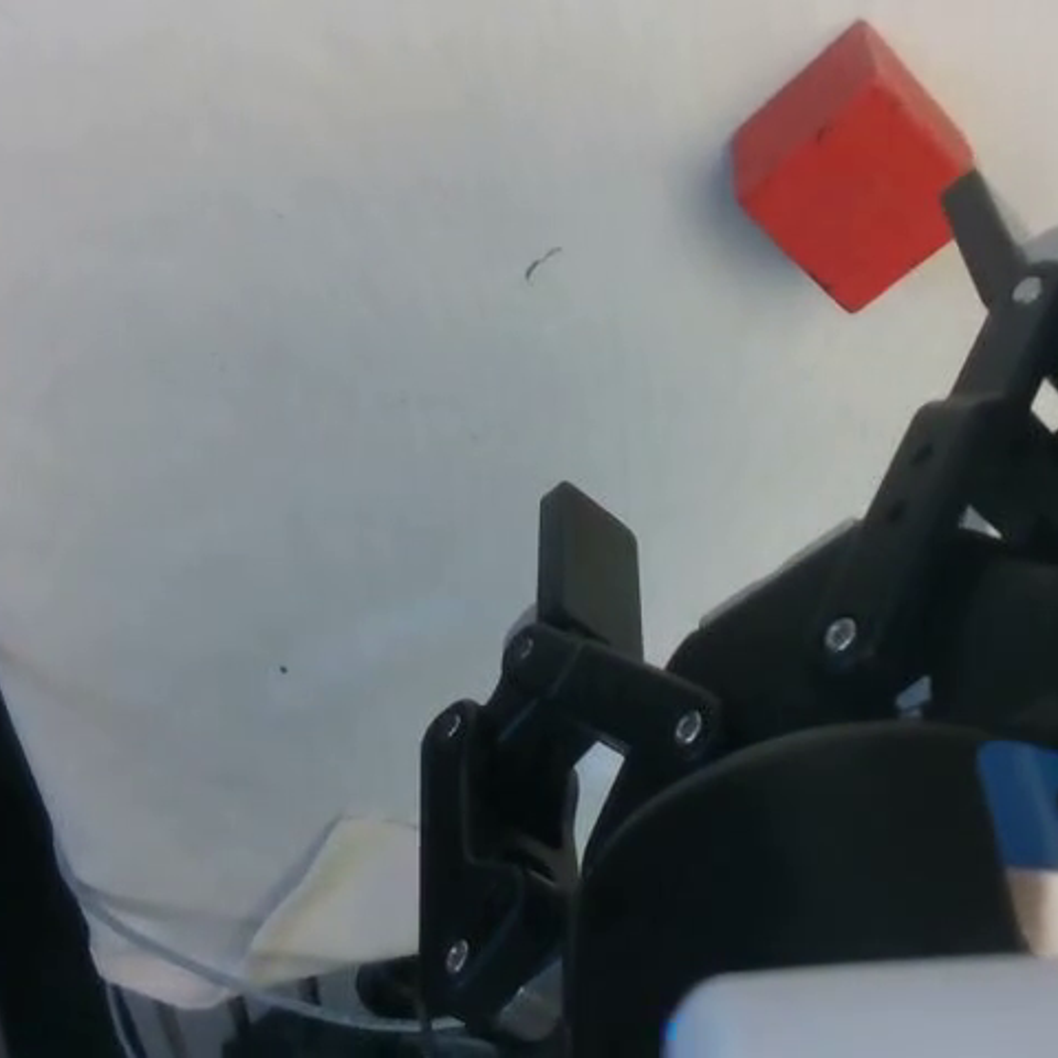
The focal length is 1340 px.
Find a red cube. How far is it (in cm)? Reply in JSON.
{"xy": [843, 164], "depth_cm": 35.3}
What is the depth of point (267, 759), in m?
0.585
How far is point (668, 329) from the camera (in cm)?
44.4
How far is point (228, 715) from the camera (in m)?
0.571
